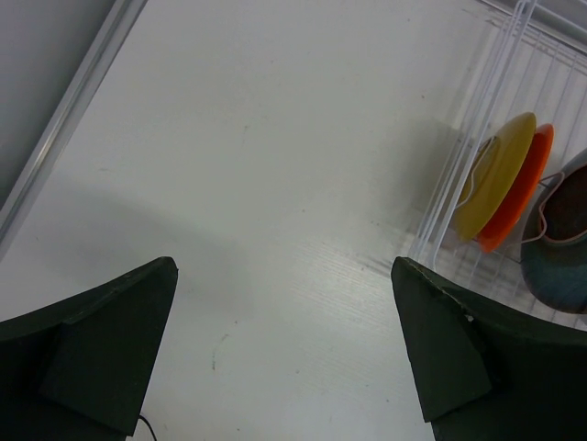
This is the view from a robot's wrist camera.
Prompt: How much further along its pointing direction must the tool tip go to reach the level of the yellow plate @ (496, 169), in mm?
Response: 168

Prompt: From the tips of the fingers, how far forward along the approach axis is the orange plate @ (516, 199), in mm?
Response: 141

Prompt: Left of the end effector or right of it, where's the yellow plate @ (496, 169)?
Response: right

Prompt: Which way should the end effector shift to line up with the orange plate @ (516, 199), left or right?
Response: right

